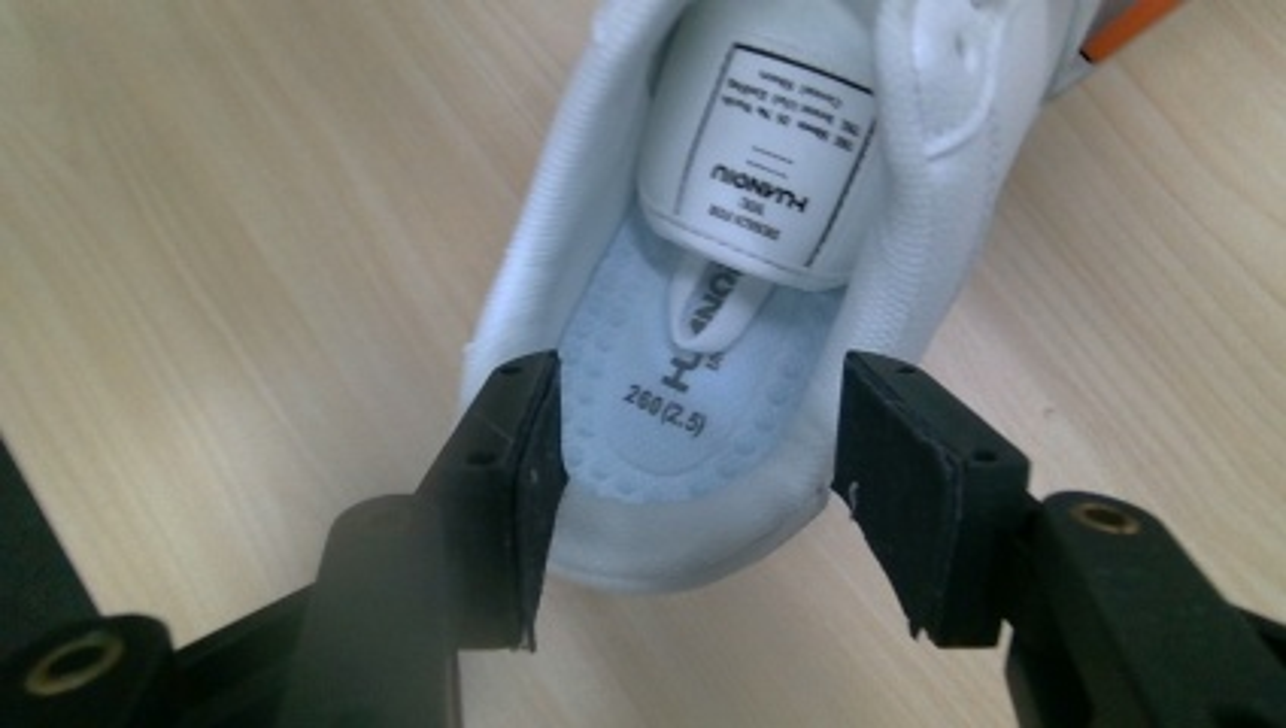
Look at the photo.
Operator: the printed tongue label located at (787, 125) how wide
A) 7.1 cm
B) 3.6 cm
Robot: B
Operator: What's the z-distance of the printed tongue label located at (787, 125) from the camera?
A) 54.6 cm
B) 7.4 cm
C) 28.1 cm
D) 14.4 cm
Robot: D
